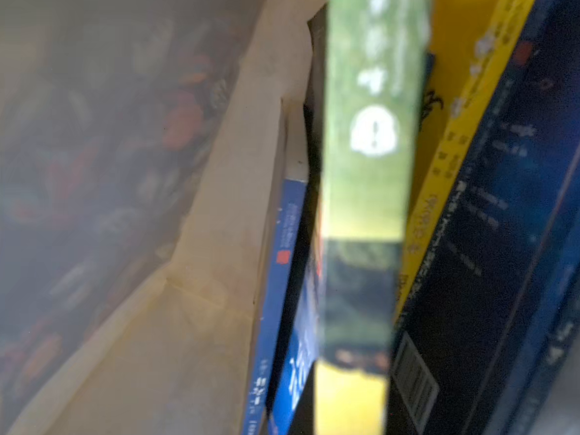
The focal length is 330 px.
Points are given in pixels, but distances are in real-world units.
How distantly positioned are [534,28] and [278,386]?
17.3 cm

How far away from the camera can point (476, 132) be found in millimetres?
98

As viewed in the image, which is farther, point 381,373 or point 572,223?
point 572,223

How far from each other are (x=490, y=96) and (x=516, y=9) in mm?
23

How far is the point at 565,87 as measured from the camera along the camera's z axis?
0.268 feet

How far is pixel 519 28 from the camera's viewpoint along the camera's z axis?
0.084 metres

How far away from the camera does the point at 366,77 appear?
37 millimetres

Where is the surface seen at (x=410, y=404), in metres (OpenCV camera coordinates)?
(0.045, 0.064, 0.123)

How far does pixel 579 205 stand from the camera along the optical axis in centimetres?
7.8

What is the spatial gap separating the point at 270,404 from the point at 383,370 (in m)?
0.151

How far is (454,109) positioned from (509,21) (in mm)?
27

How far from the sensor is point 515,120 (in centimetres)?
9.5

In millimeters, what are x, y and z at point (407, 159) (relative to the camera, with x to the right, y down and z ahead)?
(15, -7, 39)

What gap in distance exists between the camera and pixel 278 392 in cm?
17.1

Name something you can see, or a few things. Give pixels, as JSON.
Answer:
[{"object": "green-spined book", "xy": [368, 156]}]

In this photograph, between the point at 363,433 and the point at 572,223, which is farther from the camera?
the point at 572,223

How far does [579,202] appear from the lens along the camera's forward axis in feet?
0.254
